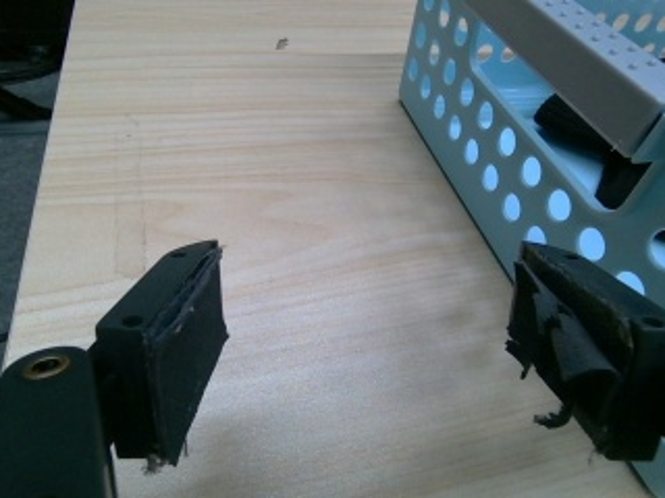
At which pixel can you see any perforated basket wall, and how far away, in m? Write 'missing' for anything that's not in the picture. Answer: (555, 196), 0.138 m
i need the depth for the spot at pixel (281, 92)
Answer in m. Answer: 0.231
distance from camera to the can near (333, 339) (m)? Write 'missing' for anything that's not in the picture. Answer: missing
